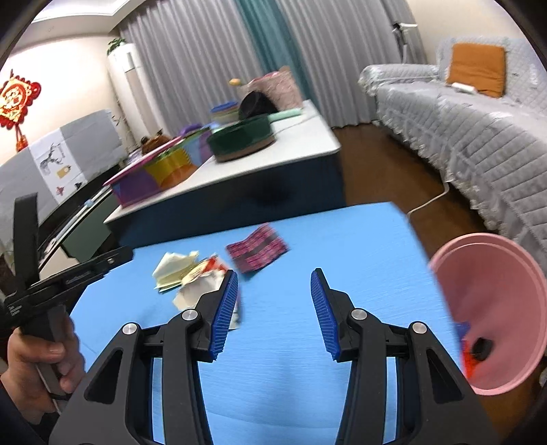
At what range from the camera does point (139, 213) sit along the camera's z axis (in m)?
0.40

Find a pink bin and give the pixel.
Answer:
(492, 315)

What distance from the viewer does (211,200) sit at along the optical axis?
1.153ft

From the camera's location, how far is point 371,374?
4.4 cm

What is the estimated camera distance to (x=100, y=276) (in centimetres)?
13.8

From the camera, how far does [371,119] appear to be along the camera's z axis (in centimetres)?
178.9

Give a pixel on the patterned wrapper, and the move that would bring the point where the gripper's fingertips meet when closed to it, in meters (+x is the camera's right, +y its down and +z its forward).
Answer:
(256, 252), offset (-0.024, 0.002, 0.162)

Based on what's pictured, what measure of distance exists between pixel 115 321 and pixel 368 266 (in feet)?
1.37

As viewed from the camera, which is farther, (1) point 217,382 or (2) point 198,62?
(2) point 198,62

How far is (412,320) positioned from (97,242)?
1.58 meters

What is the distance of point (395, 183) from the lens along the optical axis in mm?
877

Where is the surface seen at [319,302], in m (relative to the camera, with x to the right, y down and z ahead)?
(0.022, 0.037, 0.095)

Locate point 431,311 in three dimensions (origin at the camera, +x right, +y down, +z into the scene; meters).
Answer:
(0.157, 0.086, 0.151)

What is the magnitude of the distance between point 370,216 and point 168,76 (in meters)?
2.48

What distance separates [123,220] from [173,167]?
0.663ft

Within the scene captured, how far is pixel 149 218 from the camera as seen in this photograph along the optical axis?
40.0 cm

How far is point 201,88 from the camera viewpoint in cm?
176.8

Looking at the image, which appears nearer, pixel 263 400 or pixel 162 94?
pixel 263 400

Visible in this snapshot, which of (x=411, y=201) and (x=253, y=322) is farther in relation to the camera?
(x=411, y=201)
